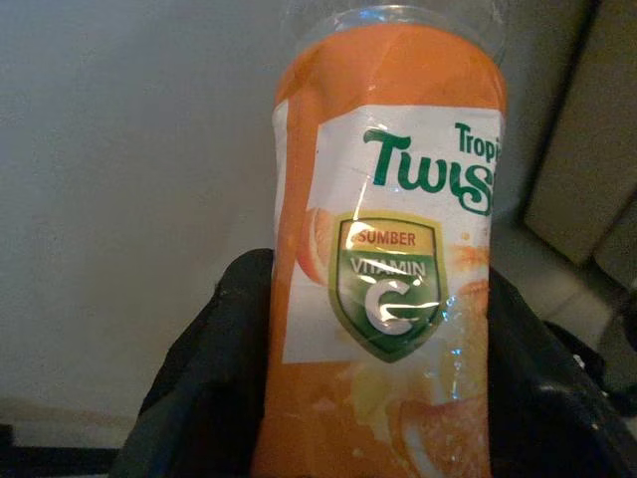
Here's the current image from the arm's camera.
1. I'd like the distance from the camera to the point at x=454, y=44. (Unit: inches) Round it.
3 in.
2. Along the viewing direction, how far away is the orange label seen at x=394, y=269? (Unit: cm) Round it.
6 cm.
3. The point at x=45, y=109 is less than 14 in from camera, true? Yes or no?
Yes.
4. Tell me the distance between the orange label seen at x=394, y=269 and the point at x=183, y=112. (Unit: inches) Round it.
10 in.
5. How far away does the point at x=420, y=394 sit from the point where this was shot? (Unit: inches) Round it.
2 in.
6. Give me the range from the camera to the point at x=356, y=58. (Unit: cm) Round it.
7 cm.
